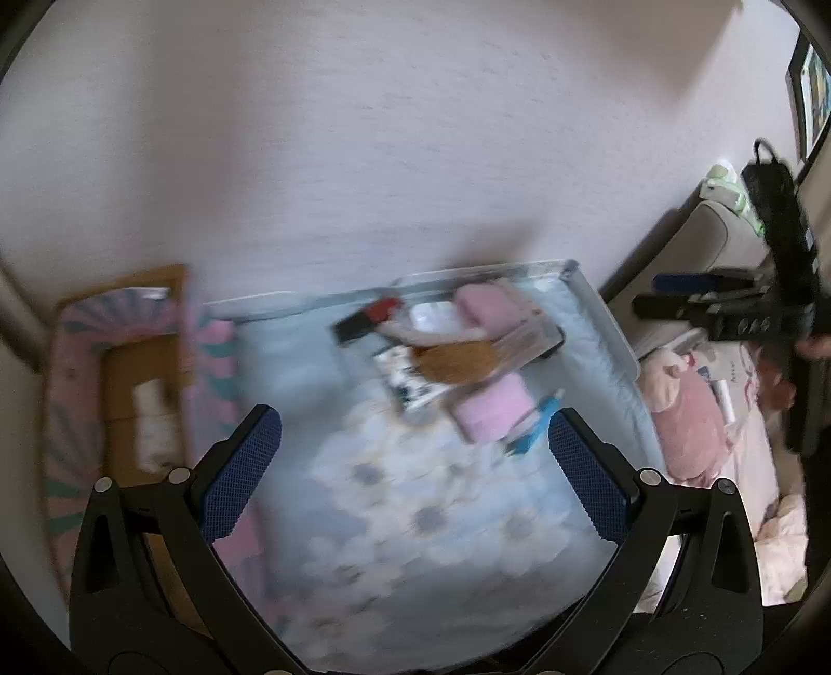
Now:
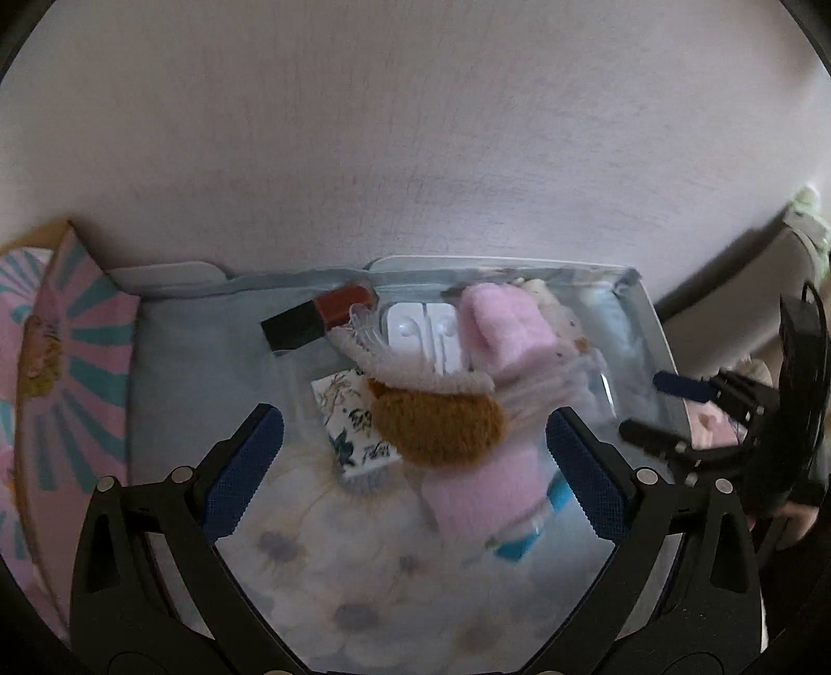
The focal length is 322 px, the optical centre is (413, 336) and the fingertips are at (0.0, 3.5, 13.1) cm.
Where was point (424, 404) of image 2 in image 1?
[447, 351]
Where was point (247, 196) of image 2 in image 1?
[308, 247]
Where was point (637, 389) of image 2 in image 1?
[588, 342]
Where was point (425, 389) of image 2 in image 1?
[447, 342]
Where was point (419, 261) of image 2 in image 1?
[426, 276]
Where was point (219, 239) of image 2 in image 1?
[296, 275]
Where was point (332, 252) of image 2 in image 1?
[370, 276]
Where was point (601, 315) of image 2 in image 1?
[554, 296]
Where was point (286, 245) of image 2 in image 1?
[338, 275]
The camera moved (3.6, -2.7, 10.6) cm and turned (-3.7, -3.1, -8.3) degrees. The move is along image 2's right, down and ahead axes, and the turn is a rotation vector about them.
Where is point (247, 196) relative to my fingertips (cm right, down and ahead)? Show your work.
Match in image 1: (308, 247)
Lens distortion: too large to triangulate
Depth ≈ 14.3 cm
Right of the camera ≈ -8.8 cm
Down from the camera ≈ -7.5 cm
From the fingertips = (right, down, depth) - fingertips = (-8.8, -7.5, 14.3) - (0.0, 3.5, 13.1) = (-8.8, -11.0, 1.2) cm
Is that point where the fingertips would close? no
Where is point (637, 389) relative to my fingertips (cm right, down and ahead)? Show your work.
Match in image 1: (588, 342)
Lens distortion: too large to triangulate
Depth ≈ 22.7 cm
Right of the camera ≈ 19.4 cm
Down from the camera ≈ 4.6 cm
From the fingertips = (right, down, depth) - fingertips = (19.4, 4.6, 22.7) - (0.0, 3.5, 13.1) = (19.4, 1.1, 9.6) cm
Is that point where the fingertips would close? no
